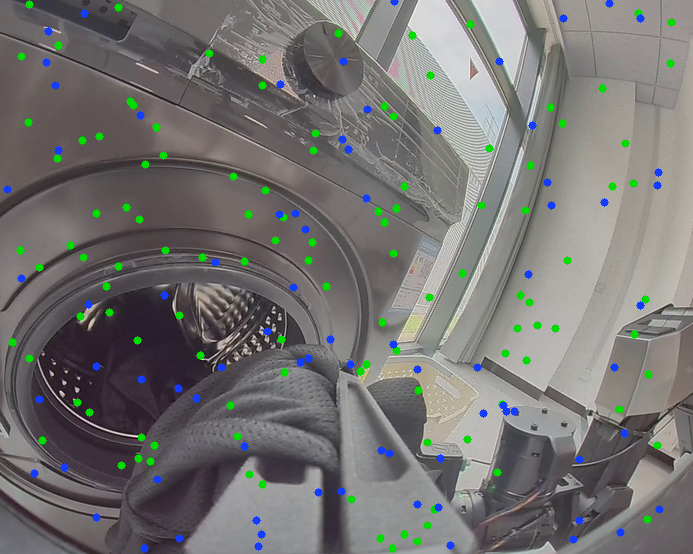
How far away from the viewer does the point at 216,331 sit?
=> Around 56.0 centimetres
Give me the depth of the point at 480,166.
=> Around 176.7 centimetres
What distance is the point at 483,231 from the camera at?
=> Around 200.0 centimetres
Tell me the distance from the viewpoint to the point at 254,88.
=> Around 14.4 centimetres
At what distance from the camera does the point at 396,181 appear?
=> Around 26.7 centimetres
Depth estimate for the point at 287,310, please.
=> Around 25.8 centimetres
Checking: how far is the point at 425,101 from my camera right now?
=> Around 116.6 centimetres
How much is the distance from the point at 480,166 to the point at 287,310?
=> Around 197.9 centimetres
